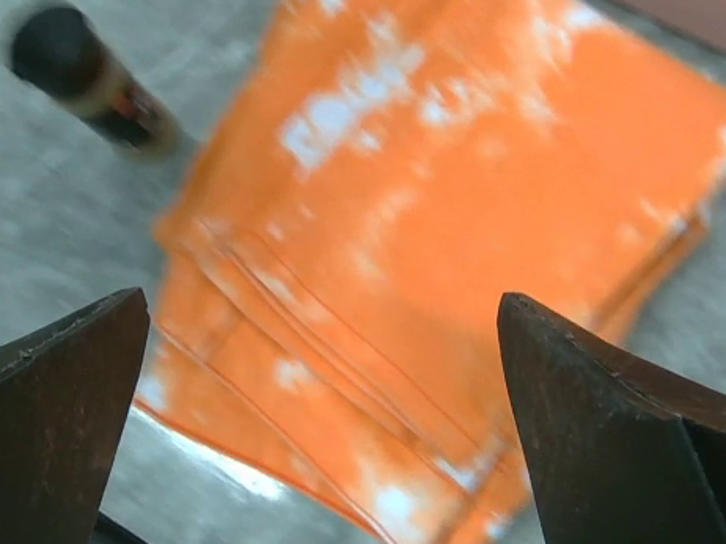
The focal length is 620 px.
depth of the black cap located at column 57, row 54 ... 0.27 m
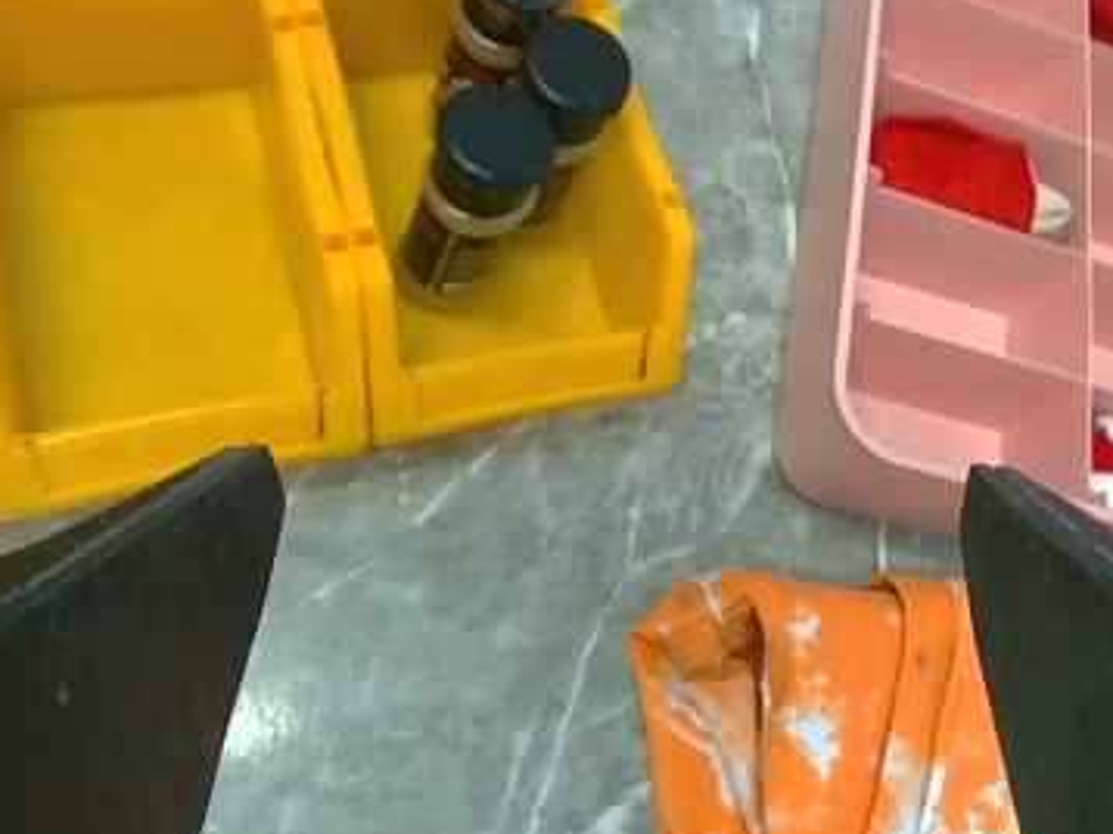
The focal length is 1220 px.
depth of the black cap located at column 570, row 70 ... 0.42 m
